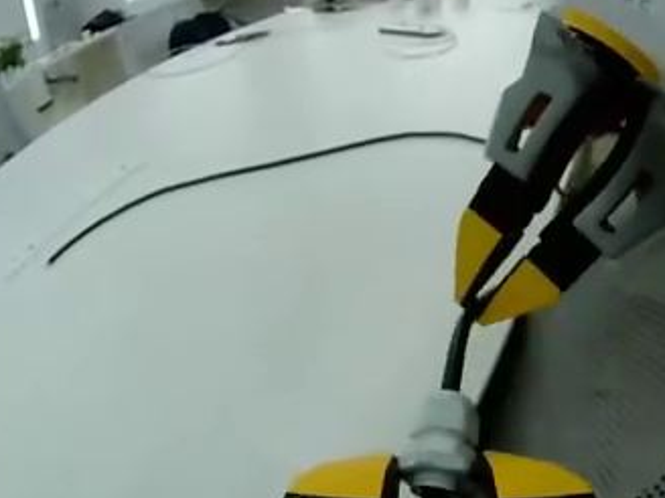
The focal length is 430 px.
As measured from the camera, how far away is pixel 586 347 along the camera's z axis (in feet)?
0.861

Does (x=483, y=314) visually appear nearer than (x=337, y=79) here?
Yes

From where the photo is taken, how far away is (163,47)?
1.530 m

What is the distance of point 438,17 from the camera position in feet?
3.716

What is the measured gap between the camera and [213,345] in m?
0.338

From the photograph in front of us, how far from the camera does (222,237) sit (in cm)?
44.4

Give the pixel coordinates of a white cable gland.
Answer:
(436,442)

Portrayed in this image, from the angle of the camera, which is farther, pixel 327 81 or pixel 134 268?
pixel 327 81

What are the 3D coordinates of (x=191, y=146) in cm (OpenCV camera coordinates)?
(-22.5, -15.6, 63.5)

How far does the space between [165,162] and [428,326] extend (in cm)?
48.1

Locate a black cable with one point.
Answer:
(457, 353)

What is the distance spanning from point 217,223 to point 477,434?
15.72 inches

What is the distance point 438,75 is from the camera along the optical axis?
2.340 feet

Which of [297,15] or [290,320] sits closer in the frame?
[290,320]

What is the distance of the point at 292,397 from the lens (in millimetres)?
290

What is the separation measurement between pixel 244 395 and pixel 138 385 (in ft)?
0.328

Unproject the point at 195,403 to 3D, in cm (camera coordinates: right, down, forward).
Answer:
(-10.8, 11.3, 29.9)

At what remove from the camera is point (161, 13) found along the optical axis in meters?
1.529

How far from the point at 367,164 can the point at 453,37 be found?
0.633m
